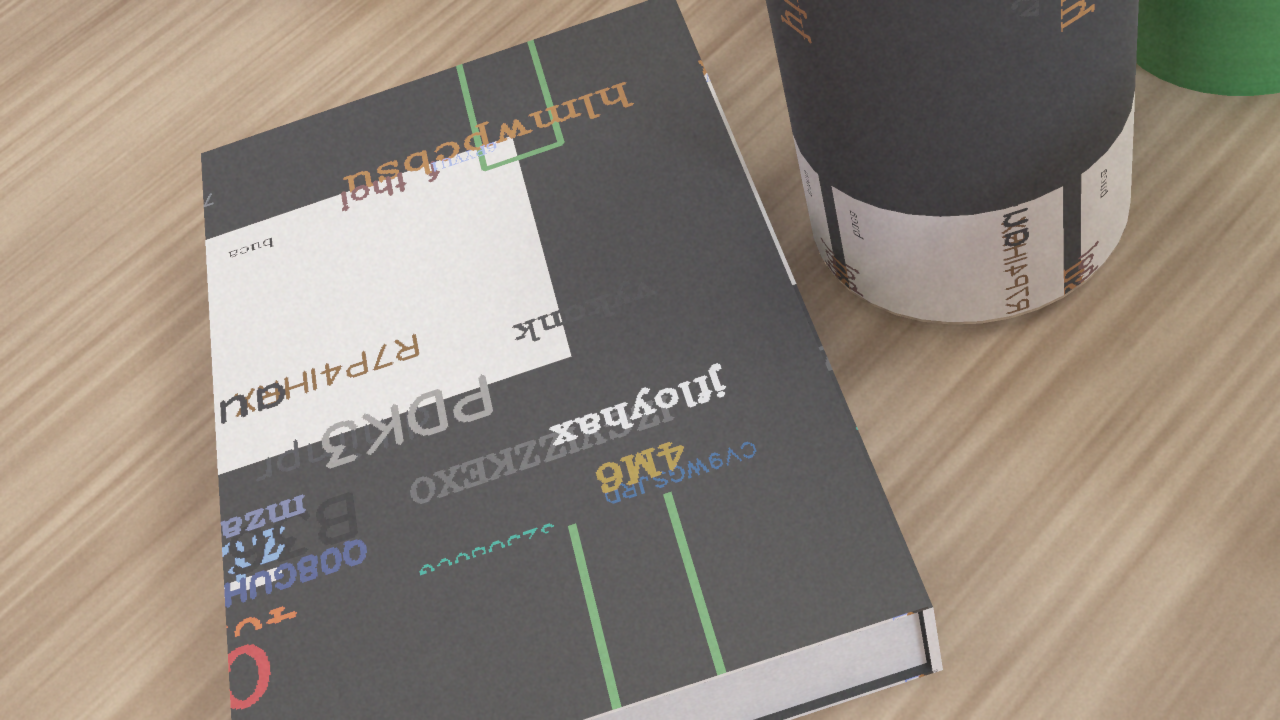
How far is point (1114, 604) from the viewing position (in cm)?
28.6

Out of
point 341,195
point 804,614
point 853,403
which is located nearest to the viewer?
point 804,614

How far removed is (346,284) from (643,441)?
92mm

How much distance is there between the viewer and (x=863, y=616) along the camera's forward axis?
0.268 metres

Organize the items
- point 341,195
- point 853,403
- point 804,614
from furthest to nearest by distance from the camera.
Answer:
point 341,195, point 853,403, point 804,614

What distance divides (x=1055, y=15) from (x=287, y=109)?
0.251m

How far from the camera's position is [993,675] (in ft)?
0.929

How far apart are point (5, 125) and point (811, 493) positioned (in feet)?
1.032

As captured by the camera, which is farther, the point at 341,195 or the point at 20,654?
the point at 341,195

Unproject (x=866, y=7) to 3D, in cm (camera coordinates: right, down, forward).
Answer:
(4.1, -6.4, 26.7)

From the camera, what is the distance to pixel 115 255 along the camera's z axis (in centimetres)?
41.9

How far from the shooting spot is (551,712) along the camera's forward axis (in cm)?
27.0

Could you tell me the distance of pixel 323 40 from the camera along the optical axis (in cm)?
45.9

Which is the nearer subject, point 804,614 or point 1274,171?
point 804,614

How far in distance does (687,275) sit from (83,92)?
24.5 centimetres

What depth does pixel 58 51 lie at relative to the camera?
1.605 ft

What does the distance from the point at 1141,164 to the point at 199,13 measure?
302 millimetres

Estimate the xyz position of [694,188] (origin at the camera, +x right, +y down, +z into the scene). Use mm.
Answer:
(13, -40, 345)

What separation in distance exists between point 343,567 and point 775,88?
7.07 inches

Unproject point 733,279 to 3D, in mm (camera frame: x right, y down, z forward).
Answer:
(21, -18, 325)

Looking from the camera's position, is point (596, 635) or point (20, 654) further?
point (20, 654)

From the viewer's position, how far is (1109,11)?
0.908 feet

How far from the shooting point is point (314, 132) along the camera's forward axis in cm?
39.0
